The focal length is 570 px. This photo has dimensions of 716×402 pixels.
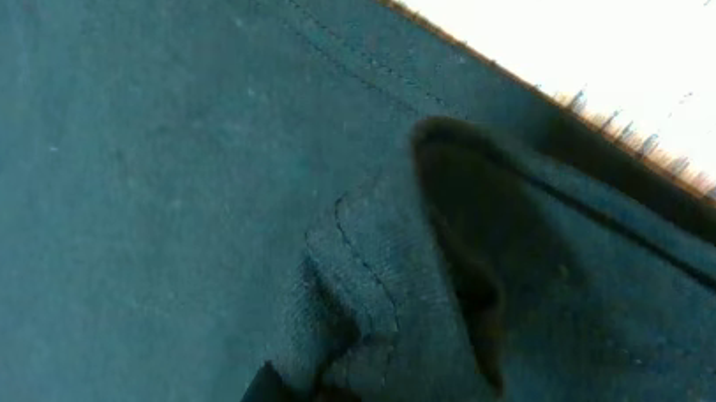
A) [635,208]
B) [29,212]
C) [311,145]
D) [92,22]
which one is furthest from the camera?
[29,212]

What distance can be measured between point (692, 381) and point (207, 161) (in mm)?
134

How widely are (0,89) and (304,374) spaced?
0.670 feet

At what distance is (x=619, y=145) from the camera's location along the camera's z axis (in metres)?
0.123

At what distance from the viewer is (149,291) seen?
19.9 centimetres

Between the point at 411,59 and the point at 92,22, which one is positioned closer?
the point at 411,59

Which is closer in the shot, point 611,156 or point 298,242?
point 611,156

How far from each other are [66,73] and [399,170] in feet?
0.448

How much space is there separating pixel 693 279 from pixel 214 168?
12.5cm

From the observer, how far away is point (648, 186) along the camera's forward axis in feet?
0.390

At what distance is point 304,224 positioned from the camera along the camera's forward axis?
0.161 meters

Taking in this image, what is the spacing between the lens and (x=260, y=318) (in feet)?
0.582

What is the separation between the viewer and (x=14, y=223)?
0.762 ft

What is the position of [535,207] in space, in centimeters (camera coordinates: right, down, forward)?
(3.8, 0.1, 12.9)

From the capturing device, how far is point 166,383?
0.677 ft

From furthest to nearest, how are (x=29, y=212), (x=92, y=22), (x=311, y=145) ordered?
(x=29, y=212)
(x=92, y=22)
(x=311, y=145)

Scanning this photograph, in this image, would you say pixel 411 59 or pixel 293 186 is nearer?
pixel 411 59

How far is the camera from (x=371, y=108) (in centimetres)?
14.5

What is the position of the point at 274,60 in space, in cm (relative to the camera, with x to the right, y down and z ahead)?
(-2.3, -3.9, 15.6)

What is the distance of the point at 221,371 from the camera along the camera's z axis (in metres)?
0.192

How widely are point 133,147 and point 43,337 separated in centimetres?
11.2

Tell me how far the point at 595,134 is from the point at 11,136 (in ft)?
0.708

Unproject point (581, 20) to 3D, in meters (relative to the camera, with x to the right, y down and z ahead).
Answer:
(0.046, -0.038, 0.122)
